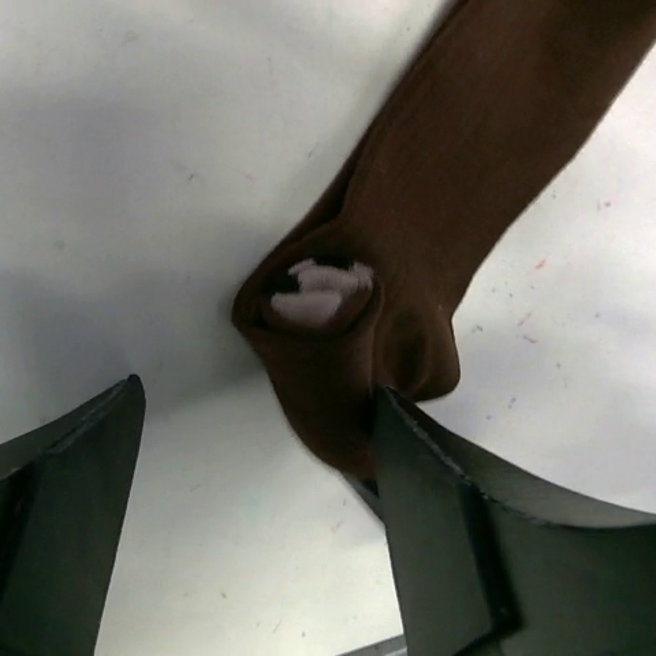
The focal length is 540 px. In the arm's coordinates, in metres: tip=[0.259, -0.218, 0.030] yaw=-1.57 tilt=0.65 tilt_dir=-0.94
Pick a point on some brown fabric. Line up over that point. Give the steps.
Brown fabric: pixel (515, 81)
Spot straight below the gripper: (221, 357)
Gap right in the image ≈ 0.101 m
Gap up in the image ≈ 0.076 m
Image right, in the arm's axes = (cos(yaw), sin(yaw)) = (cos(-1.57), sin(-1.57)) = (0.001, -1.000)
Image up, in the arm's axes = (-sin(yaw), cos(yaw)) = (1.000, 0.001)
Move = gap right × image right + gap up × image up = 0.101 × (0.001, -1.000) + 0.076 × (1.000, 0.001) = (0.076, -0.101) m
Target = tip + move = (0.259, -0.218) + (0.076, -0.101) = (0.335, -0.319) m
Distance to move = √(0.076² + (-0.101)²) = 0.126 m
Lined up already (within 0.02 m)? 0.126 ≥ 0.02, so no
